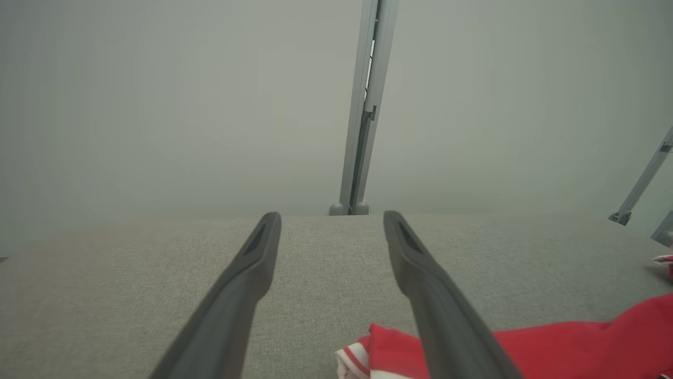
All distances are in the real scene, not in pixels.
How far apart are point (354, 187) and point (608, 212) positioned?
3.199ft

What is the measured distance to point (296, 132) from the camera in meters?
0.623

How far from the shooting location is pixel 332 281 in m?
0.283

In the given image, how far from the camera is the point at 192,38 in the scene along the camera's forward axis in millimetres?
502

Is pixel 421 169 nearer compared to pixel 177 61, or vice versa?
pixel 177 61

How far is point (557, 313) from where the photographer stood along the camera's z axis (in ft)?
0.860

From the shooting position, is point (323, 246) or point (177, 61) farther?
point (177, 61)

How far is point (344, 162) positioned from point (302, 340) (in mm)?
515

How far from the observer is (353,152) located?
2.216 feet

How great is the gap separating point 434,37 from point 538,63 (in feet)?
0.961

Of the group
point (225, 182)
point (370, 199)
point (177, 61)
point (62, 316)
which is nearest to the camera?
point (62, 316)

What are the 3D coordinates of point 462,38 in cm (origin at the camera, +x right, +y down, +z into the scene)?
(29.2, -37.2, 58.0)

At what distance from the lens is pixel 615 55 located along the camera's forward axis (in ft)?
2.071

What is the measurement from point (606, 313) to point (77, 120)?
957 mm

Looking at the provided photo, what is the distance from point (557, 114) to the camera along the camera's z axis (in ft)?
2.289

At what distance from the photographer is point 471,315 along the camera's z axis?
0.063 m

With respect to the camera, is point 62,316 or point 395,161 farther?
point 395,161

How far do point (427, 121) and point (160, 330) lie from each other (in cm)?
67.5

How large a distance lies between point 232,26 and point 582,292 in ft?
2.329

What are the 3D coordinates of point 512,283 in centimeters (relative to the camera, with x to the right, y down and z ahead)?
(21.0, 10.0, 29.9)

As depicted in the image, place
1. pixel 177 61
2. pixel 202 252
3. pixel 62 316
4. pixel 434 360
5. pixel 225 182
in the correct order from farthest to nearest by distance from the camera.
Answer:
pixel 225 182
pixel 177 61
pixel 202 252
pixel 62 316
pixel 434 360

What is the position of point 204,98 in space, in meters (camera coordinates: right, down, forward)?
(-0.289, -0.223, 0.557)

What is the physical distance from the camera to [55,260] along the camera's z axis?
288 millimetres
